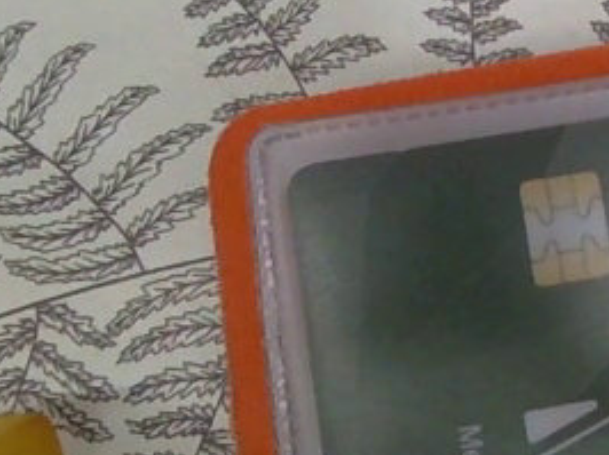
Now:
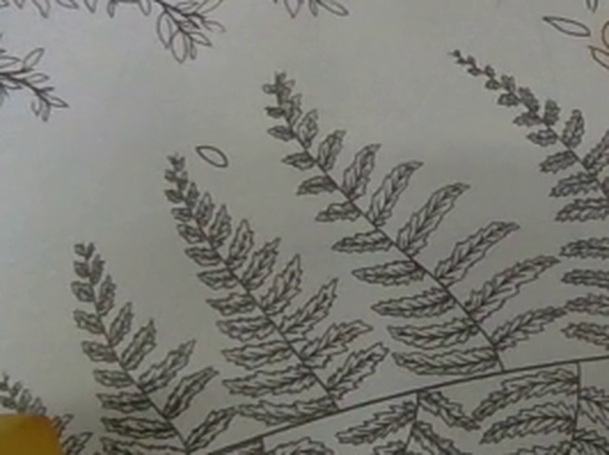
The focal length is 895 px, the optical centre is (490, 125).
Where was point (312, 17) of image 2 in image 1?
out of view
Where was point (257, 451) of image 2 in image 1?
out of view
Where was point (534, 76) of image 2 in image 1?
out of view
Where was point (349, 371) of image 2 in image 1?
out of view
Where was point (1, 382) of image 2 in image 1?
out of view
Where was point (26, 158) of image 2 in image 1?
out of view
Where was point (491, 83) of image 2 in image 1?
out of view
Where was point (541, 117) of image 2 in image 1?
out of view
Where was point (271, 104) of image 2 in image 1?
out of view
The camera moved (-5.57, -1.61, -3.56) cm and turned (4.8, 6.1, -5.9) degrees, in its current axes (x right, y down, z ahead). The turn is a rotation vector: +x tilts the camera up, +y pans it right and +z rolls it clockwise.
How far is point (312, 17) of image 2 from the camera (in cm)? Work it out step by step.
Same point in image 1: out of view, so can't triangulate
Depth by eye: about 14.2 cm
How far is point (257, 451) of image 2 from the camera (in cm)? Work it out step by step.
Same point in image 1: out of view, so can't triangulate
Depth by eye: about 12.8 cm
